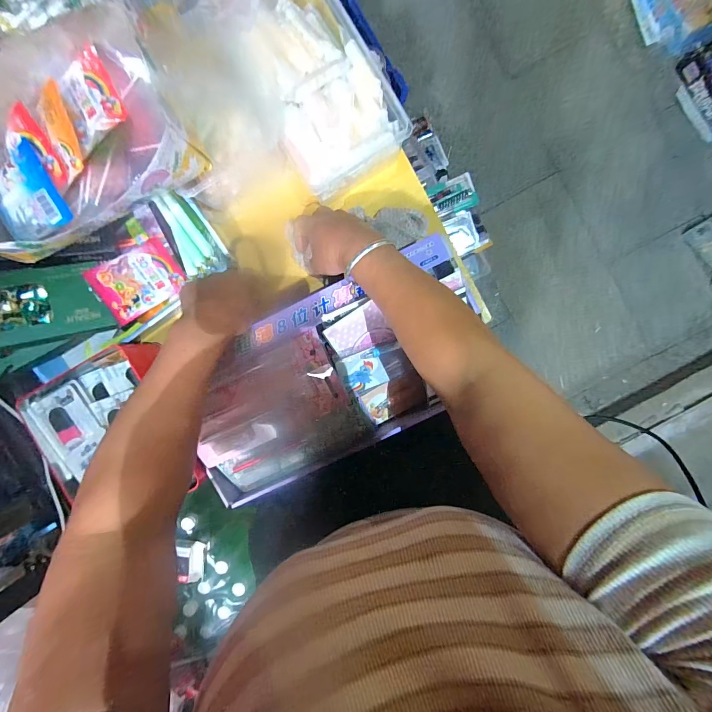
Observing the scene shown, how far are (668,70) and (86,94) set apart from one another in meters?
1.322

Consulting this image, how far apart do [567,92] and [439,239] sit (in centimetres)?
91.4

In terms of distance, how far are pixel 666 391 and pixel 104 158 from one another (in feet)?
4.207

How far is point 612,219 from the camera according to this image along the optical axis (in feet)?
3.188

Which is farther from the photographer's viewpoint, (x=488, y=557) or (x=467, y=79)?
(x=467, y=79)

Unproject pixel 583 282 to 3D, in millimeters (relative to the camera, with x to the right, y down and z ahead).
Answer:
(637, -206, 960)

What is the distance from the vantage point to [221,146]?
42.0 centimetres

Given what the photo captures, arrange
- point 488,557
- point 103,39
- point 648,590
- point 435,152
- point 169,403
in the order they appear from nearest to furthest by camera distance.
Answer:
1. point 648,590
2. point 488,557
3. point 169,403
4. point 103,39
5. point 435,152

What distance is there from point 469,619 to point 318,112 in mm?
495

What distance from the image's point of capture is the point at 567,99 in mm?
931

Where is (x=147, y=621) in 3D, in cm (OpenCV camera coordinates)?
(-13.9, 17.7, 22.8)

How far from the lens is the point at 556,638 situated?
6.48 inches

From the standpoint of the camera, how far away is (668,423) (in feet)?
3.032

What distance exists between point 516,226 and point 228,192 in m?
0.812

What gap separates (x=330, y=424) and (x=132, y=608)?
24.2cm

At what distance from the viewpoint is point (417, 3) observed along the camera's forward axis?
36.37 inches

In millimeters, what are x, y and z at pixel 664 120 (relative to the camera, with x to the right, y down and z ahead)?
(843, -642, 935)

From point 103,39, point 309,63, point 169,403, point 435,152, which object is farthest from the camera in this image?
point 435,152

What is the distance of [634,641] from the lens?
0.158 meters

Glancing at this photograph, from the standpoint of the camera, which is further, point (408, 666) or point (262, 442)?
point (262, 442)

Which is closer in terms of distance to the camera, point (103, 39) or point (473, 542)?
point (473, 542)

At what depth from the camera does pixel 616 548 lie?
174 millimetres

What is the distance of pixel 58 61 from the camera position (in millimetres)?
330
